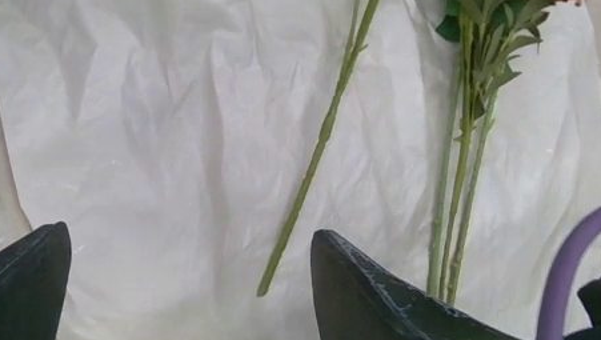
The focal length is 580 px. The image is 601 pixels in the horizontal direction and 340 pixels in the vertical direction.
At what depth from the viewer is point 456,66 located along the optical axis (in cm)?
50.5

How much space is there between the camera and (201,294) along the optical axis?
0.399 m

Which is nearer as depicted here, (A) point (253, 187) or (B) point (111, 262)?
(B) point (111, 262)

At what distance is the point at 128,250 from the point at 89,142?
0.254 ft

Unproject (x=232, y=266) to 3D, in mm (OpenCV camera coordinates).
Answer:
(-50, 68, 411)

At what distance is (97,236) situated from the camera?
14.61 inches

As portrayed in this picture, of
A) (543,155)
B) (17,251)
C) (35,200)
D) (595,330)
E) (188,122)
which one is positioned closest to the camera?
(17,251)

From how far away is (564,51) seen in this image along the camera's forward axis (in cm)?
56.1

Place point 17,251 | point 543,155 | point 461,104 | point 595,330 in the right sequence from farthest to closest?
point 543,155
point 461,104
point 595,330
point 17,251

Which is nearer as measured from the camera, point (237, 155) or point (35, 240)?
point (35, 240)

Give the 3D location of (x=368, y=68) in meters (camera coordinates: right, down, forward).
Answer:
(0.053, -0.082, 0.472)

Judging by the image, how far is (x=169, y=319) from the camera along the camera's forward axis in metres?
0.388

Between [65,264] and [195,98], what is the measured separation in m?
0.275

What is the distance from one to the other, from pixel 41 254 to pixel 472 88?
0.412 metres

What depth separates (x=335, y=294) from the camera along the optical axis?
0.121m

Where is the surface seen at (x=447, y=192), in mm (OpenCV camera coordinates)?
(117, 18, 495)

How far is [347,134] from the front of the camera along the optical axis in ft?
1.507

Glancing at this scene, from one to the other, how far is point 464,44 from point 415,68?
4.2cm

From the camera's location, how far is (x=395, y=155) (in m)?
0.475

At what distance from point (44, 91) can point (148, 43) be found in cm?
7.9

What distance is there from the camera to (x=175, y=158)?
397 millimetres

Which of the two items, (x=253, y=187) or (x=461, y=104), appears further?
(x=461, y=104)

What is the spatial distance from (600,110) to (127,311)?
18.31 inches
